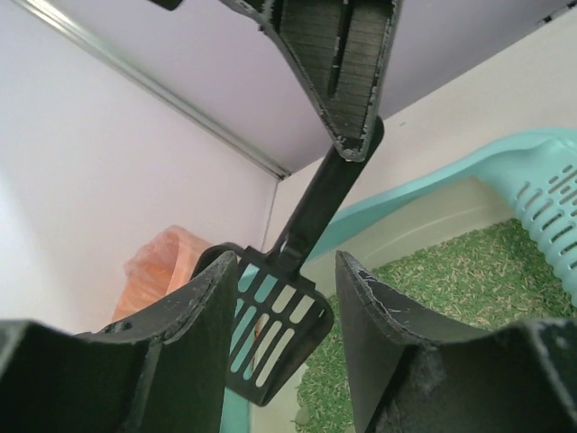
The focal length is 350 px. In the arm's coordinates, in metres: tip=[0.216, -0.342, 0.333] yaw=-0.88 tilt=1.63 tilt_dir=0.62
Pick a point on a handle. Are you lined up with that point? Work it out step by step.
Handle: pixel (335, 178)
Going straight down, the gripper lands at: (556, 406)
Gap right in the image ≈ 0.015 m, after correcting for the viewing angle (in raw pixels, the point is left of the landing spot)
Gap up in the image ≈ 0.063 m
Image right, in the arm's axes = (cos(yaw), sin(yaw)) = (cos(-0.88), sin(-0.88)) = (0.637, -0.771)
Image up, in the arm's axes = (-sin(yaw), cos(yaw)) = (0.771, 0.637)
Move = gap right × image right + gap up × image up = 0.015 × (0.637, -0.771) + 0.063 × (0.771, 0.637) = (0.058, 0.029) m
Goal = tip + move = (0.216, -0.342) + (0.058, 0.029) = (0.274, -0.313) m
Length of the move = √(0.058² + 0.029²) = 0.065 m
Lined up (within 0.02 m)? 0.065 ≥ 0.02, so no
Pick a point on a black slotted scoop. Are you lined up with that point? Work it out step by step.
Black slotted scoop: pixel (283, 317)
Going straight down, the gripper lands at: (556, 406)
Gap right in the image ≈ -0.087 m
Gap up in the image ≈ 0.037 m
Image right, in the arm's axes = (cos(yaw), sin(yaw)) = (cos(-0.88), sin(-0.88)) = (0.637, -0.771)
Image up, in the arm's axes = (-sin(yaw), cos(yaw)) = (0.771, 0.637)
Move = gap right × image right + gap up × image up = -0.087 × (0.637, -0.771) + 0.037 × (0.771, 0.637) = (-0.027, 0.091) m
Goal = tip + move = (0.216, -0.342) + (-0.027, 0.091) = (0.189, -0.251) m
Length of the move = √((-0.027)² + 0.091²) = 0.095 m
Lined up (within 0.02 m)? 0.095 ≥ 0.02, so no
